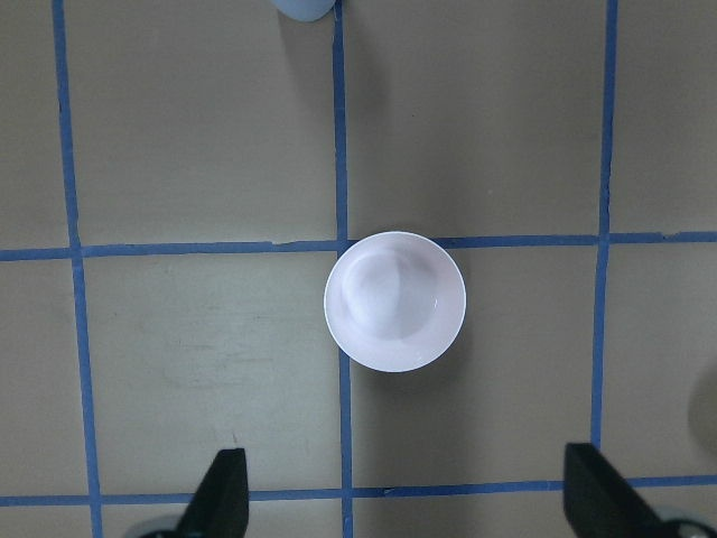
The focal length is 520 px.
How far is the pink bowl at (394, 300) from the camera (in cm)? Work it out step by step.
Real size ≈ 12.1 cm
Opposite edges: (324, 302), (466, 302)
Size in the image = 466 - 324 = 142 px
Depth = focal length * real size / size in the image = 520 * 12.1 / 142 = 44.3 cm
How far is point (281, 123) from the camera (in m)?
0.462
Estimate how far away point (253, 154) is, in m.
0.464
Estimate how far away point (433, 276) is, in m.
0.464
